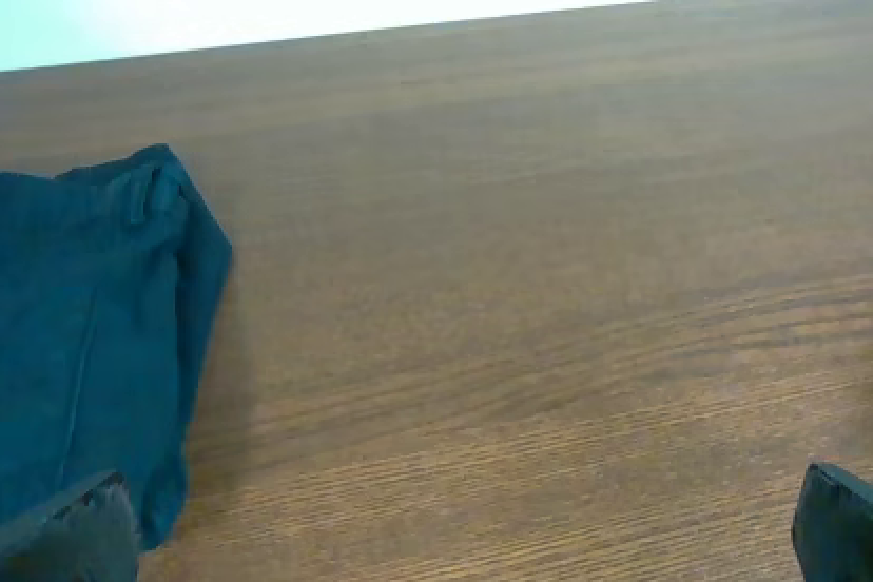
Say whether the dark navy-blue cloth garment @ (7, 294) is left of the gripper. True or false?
true
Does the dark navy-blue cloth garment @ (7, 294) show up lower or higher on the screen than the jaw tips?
The dark navy-blue cloth garment @ (7, 294) is higher in the shot.
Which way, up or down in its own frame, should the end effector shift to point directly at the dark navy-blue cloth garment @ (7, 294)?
Go down.
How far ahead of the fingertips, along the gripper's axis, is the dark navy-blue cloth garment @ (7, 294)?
That'd be 18.3 centimeters.
